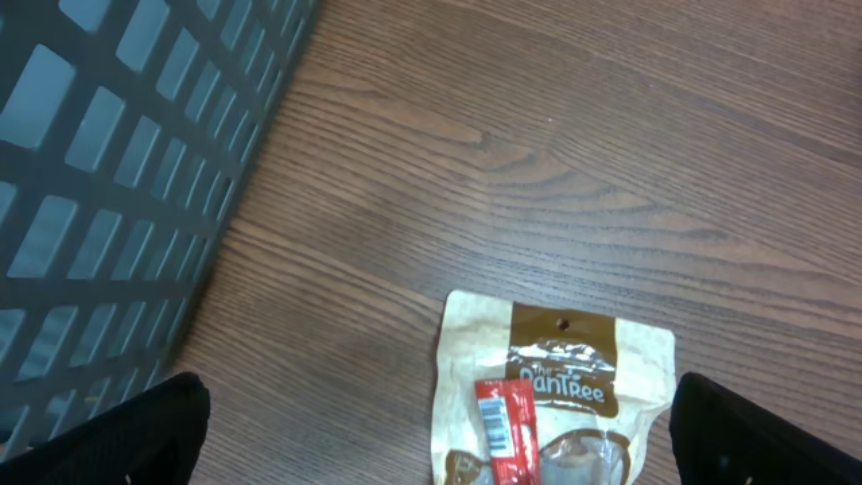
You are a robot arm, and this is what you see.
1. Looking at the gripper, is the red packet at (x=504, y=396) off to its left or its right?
right
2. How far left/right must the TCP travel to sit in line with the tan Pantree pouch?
right 4.2in
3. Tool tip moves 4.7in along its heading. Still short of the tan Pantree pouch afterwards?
yes
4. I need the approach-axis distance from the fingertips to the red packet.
5.4in
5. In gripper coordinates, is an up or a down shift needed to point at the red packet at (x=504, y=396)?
down
